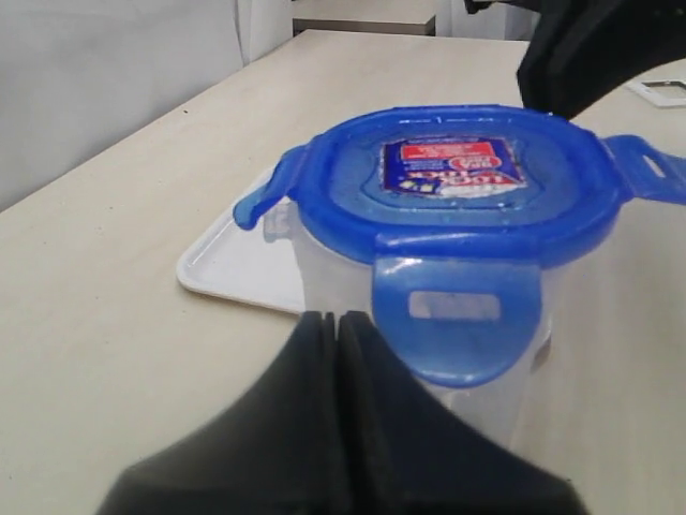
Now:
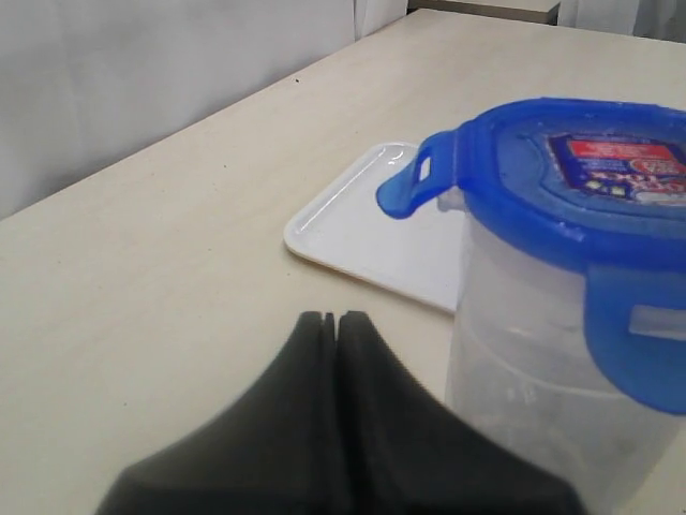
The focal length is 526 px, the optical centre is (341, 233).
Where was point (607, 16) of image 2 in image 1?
[478, 24]
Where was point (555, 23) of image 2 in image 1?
[434, 33]
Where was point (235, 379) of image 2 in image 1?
[128, 432]
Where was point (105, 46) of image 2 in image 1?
out of view
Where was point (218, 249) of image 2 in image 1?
[106, 296]
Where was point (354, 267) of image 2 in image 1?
[251, 294]
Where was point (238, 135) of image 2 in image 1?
[125, 174]
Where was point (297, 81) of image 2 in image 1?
[185, 111]
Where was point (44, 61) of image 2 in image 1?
out of view
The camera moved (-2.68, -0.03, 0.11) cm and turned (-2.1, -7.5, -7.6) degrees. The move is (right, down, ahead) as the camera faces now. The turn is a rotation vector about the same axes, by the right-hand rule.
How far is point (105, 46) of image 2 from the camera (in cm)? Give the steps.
Same point in image 1: out of view, so can't triangulate
Depth by eye ≈ 46.7 cm
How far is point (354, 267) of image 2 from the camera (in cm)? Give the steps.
Same point in image 1: (251, 294)
Lens distortion: small
Without the rotation = (251, 294) rotated by (2.1, 7.5, 7.6) degrees = (315, 266)
Shift in x = 315 − 354 = -39 px
Pixels from centre = 315 − 341 = -26 px
Depth = (focal length × move right − pixels from centre × move ahead) ÷ shift = (526 × (-2.68) − (-26) × 0.11) ÷ (-39) = (-1409.68 − (-2.86)) ÷ (-39) = -1406.82 ÷ (-39) = 36.1 cm
